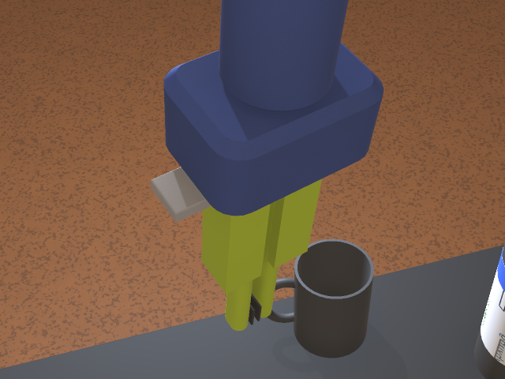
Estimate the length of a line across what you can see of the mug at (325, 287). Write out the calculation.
Physical size ~ 12.5 cm
Edges: (309, 352), (338, 239)
Apparent size = sqrt((338 - 309)**2 + (352 - 239)**2) = 117 px
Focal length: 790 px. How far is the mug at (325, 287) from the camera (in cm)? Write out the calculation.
Distance from the camera = focal length * physical size / apparent size = 790 * 12.5 / 117 = 84.4 cm
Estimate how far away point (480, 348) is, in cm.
80.7
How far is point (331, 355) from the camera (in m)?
0.833
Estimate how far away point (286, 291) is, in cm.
168.8
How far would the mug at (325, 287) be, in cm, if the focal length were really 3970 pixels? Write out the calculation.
Distance from the camera = focal length * physical size / apparent size = 3970 * 12.5 / 117 = 424.1 cm
